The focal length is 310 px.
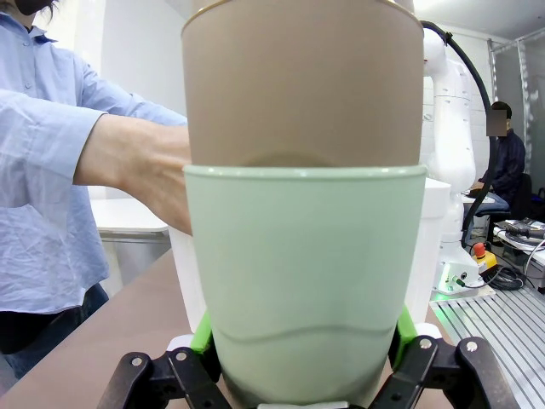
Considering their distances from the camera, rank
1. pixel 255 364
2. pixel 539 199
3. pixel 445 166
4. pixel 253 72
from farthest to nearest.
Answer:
pixel 539 199 → pixel 445 166 → pixel 255 364 → pixel 253 72

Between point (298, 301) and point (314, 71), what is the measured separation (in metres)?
0.06

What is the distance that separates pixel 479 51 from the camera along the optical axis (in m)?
3.17

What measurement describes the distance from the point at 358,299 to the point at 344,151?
3.9cm

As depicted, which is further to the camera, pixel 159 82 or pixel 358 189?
pixel 159 82

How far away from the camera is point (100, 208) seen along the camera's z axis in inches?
57.60

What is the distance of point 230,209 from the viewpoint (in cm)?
7.4

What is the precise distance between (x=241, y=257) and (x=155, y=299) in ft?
1.76

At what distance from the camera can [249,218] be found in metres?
0.07

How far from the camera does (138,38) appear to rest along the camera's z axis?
6.632 ft

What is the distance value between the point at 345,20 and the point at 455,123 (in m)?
0.77

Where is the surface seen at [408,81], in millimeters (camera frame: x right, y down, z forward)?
(36, -34, 72)

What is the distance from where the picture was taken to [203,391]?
0.269ft

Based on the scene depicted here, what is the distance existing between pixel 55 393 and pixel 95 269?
360 mm

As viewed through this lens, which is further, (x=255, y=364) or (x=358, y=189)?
(x=255, y=364)

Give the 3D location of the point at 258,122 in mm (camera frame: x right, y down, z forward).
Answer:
(-3, -21, 70)

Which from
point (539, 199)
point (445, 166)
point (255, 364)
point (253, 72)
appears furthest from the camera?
point (539, 199)

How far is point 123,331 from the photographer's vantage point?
1.429 feet

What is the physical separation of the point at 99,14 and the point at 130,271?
1.81 meters

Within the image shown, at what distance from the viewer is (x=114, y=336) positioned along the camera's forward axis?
1.363ft

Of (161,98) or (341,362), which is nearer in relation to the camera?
(341,362)

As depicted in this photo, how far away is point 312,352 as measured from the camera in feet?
0.27

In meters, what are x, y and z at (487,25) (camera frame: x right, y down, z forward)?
(2.726, -2.342, 2.723)
